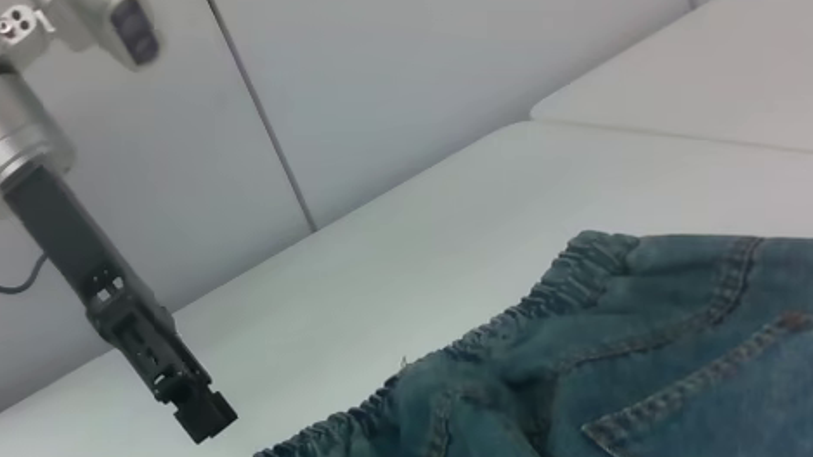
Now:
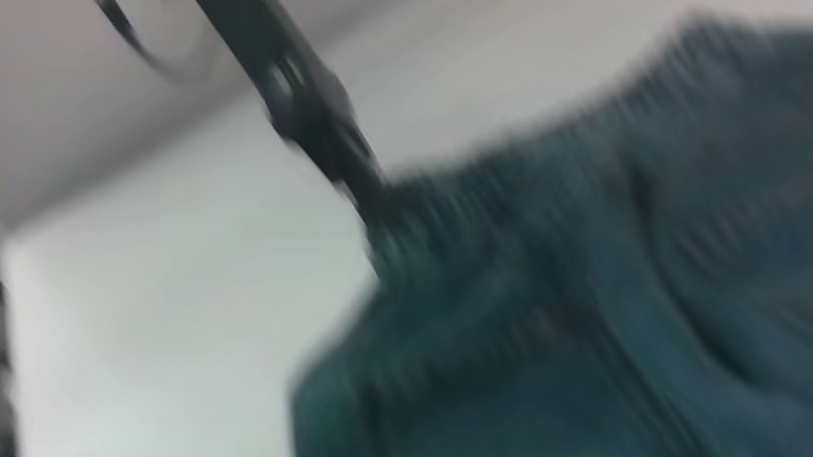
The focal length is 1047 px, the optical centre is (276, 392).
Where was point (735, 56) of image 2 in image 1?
[619, 266]
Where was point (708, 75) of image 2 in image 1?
[594, 284]
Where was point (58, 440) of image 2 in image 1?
out of view
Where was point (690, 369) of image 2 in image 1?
out of view
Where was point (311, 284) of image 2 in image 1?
out of view
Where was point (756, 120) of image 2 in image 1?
[647, 320]
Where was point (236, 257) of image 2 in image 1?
out of view
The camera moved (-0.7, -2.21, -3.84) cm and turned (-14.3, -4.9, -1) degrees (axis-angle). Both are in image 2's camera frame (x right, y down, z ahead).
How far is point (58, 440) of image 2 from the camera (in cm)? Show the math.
Same point in image 1: out of view, so can't triangulate
Depth by eye ≈ 59.8 cm
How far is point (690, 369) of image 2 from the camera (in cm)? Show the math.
Same point in image 1: out of view, so can't triangulate
Depth by eye ≈ 39.0 cm
